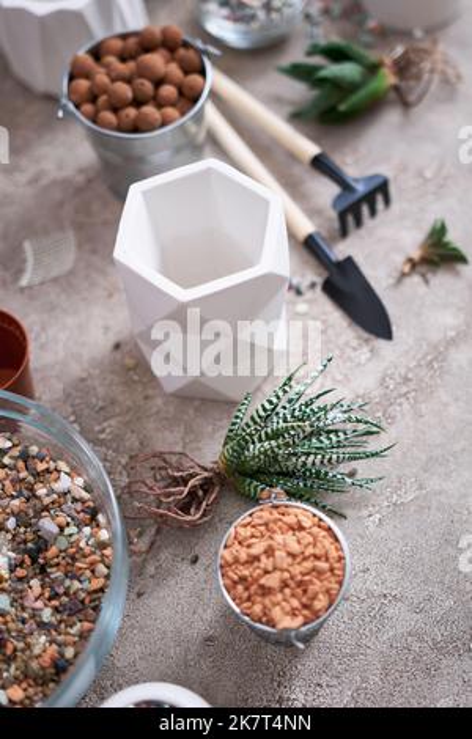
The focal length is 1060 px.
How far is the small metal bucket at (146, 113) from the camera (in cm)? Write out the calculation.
Edges: (60, 117), (195, 46)
Physical size ~ 8.4 cm
Size in the image = sqrt((195 - 60)**2 + (117 - 46)**2) = 153 px
Distance from the camera = focal length * physical size / size in the image = 1060 * 8.4 / 153 = 58.2 cm
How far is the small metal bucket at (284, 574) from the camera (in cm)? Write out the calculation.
Edges: (284, 499), (284, 643)
Physical size ~ 5.8 cm
Size in the image = 643 - 499 = 144 px
Distance from the camera = focal length * physical size / size in the image = 1060 * 5.8 / 144 = 42.7 cm
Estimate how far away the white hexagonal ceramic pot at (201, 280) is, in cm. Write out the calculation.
Edges: (203, 160), (203, 397)
Physical size ~ 11.3 cm
Size in the image = 397 - 160 = 237 px
Distance from the camera = focal length * physical size / size in the image = 1060 * 11.3 / 237 = 50.5 cm
